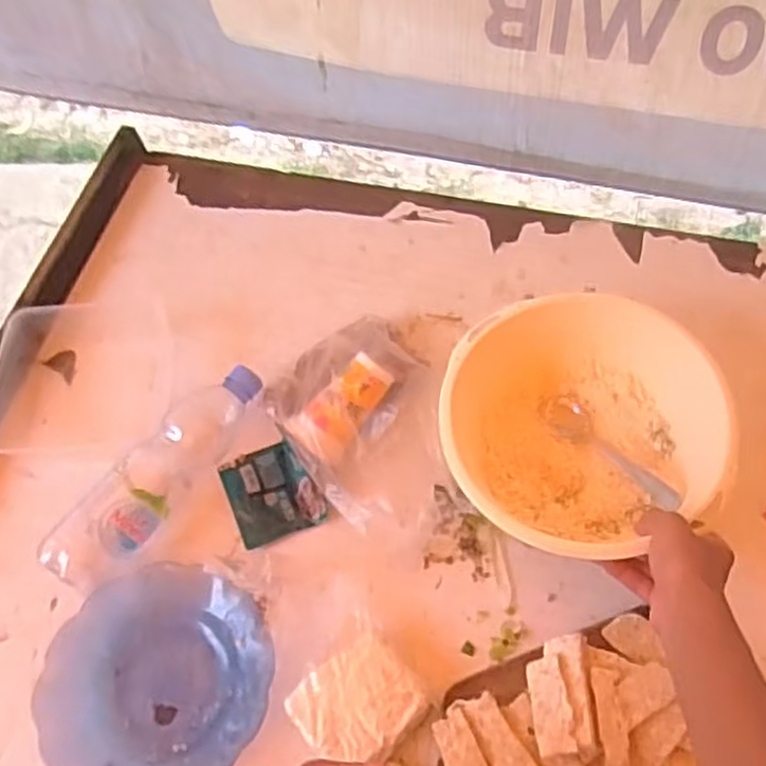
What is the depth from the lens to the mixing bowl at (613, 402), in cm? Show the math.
Edge pixels: (438, 425), (737, 425)
Physical size across the line of sight ~ 26.8 cm
Size in pixels = 737 - 438 = 299 px
Focal length ~ 780 px
Depth = focal length * physical size / size in pixels = 780 * 26.8 / 299 = 69.9 cm
